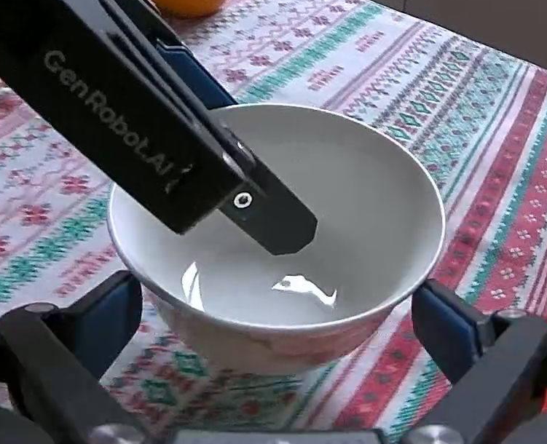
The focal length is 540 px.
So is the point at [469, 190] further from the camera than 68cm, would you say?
nope
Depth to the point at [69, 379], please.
7.3cm
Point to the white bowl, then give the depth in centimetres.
[363, 221], 18.1cm
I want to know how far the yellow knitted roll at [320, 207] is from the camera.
yellow knitted roll not visible
